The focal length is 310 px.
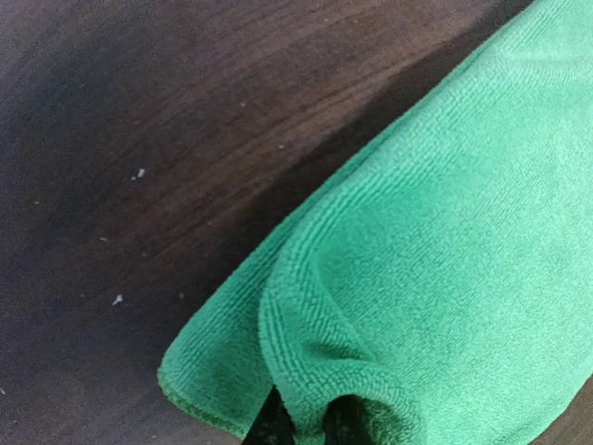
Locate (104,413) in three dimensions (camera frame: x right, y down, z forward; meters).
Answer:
(-0.092, 0.083, 0.106)

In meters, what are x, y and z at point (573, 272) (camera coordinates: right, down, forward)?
(0.107, 0.016, 0.091)

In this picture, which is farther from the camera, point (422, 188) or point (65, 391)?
point (65, 391)

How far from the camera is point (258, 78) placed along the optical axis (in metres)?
0.096

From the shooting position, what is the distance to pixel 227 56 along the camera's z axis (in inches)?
3.75

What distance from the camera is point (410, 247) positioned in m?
0.087

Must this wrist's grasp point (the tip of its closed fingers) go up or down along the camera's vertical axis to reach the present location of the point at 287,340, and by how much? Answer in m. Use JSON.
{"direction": "up", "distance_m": 0.025}

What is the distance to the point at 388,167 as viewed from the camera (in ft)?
0.255

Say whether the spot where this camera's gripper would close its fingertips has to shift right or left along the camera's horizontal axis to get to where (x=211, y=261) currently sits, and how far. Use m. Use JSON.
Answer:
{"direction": "left", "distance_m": 0.032}

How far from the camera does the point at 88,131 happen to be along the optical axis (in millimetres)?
95

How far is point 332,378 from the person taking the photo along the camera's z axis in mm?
74

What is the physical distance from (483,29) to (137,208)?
154 mm

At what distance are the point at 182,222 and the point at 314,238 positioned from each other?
0.049 metres

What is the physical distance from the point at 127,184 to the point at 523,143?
139 millimetres

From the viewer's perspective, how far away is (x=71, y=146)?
9.6 cm

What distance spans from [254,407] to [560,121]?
0.151 metres

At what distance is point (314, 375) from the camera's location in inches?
2.87

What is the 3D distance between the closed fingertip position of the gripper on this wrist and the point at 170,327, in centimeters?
5.4

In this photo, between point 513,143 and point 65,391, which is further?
point 65,391

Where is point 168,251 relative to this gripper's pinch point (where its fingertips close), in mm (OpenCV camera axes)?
(-48, -46, 8)

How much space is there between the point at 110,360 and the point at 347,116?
0.131m

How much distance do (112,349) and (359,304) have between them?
98 millimetres

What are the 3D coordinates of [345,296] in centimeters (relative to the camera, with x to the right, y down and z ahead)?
(1.2, 1.8, 8.7)

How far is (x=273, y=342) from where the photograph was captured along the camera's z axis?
0.247 feet
